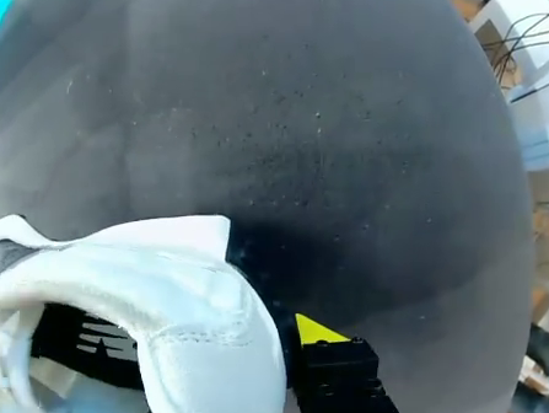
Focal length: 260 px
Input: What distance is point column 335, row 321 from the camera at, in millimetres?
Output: roughly 145 millimetres
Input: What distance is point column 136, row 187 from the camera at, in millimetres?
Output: roughly 150 millimetres
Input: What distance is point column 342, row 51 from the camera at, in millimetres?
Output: roughly 148 millimetres
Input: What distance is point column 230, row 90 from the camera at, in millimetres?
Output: roughly 150 millimetres
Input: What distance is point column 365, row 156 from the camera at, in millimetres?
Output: roughly 147 millimetres
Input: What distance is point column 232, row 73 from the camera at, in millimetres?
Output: roughly 150 millimetres
